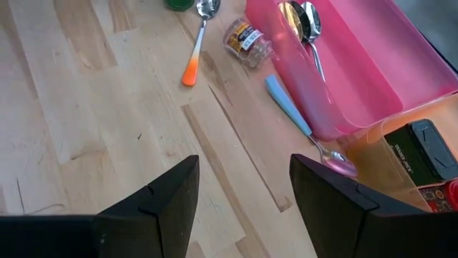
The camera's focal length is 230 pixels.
Question: For the blue-handled spoon at x=304, y=123 to end up at the orange-handled spoon at x=191, y=69, does it shift right or left?
Answer: left

Question: With respect to the picture, does the blue-handled spoon at x=304, y=123 head down or up to reach the small jar at x=245, y=39?
Answer: up

Question: If the gripper were moved 40 cm forward, would its fingertips pass beyond the orange-handled spoon at x=191, y=69?
Answer: yep

